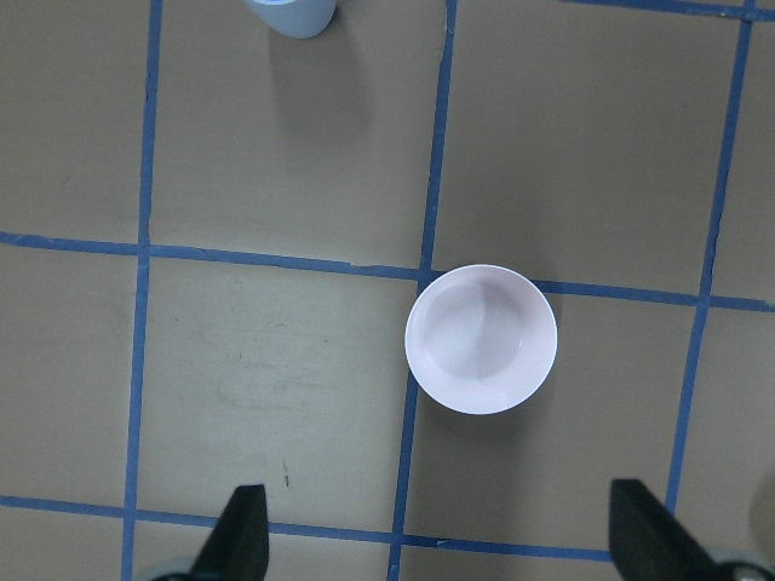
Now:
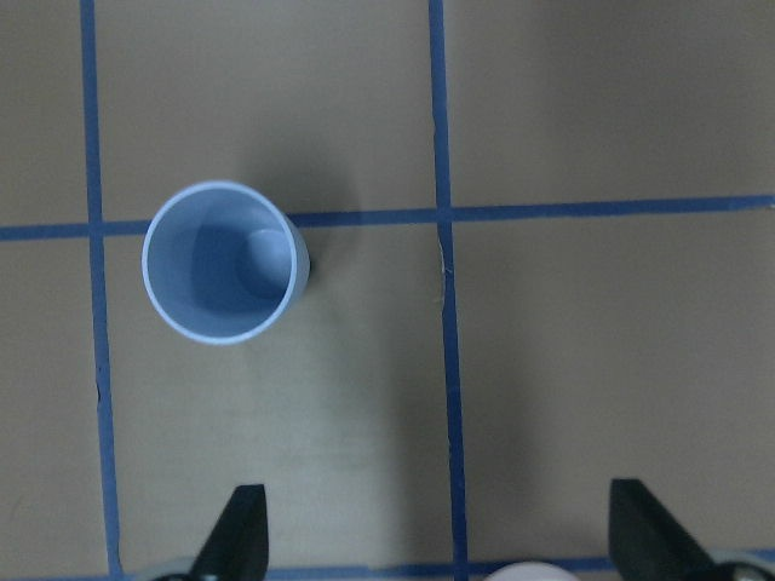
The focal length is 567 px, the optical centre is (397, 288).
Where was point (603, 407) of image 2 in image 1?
[571, 169]
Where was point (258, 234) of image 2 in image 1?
out of view
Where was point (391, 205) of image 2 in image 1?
out of view
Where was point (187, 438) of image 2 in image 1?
[206, 153]
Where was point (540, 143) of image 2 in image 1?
out of view
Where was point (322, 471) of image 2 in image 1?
[322, 197]
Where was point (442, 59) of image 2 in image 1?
out of view
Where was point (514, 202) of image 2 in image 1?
out of view
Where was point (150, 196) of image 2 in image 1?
out of view
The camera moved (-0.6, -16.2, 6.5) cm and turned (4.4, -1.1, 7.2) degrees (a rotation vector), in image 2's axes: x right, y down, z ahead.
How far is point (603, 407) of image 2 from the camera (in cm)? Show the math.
Same point in image 1: (571, 169)
Lens distortion: small
With the camera's turn undone = (571, 169) rotated by (-4.4, 1.1, -7.2) degrees = (567, 192)
Parallax in y = 192 - 407 = -215 px
Pixels from centre = 192 - 288 = -96 px
Depth = (focal length × move down - pixels from centre × move ahead) / parallax = (567 × (-16.2) - (-96) × 6.5) / (-215) = (-9185.4 - (-624)) / (-215) = -8561.4 / (-215) = 39.8 cm
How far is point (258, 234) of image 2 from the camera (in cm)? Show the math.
Same point in image 1: out of view, so can't triangulate
Depth by eye ≈ 39.3 cm
